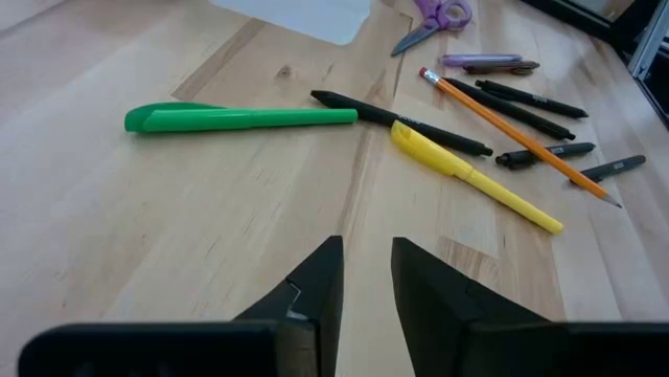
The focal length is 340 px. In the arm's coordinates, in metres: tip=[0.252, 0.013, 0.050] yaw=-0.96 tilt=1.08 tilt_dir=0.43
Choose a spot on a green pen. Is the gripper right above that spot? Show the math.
Green pen: pixel (241, 117)
Spot straight below the gripper: (318, 314)
Error right in the image ≈ -0.054 m
Error up in the image ≈ 0.104 m
Image right, in the arm's axes = (cos(yaw), sin(yaw)) = (cos(-0.96), sin(-0.96)) = (0.574, -0.819)
Image up, in the arm's axes = (-sin(yaw), cos(yaw)) = (0.819, 0.574)
Move = error right × image right + error up × image up = -0.054 × (0.574, -0.819) + 0.104 × (0.819, 0.574) = (0.054, 0.104) m
New position = tip + move = (0.252, 0.013) + (0.054, 0.104) = (0.306, 0.117) m
Length of the move = √(0.054² + 0.104²) = 0.117 m
Lined up (within 0.02 m)? 0.117 ≥ 0.02, so no
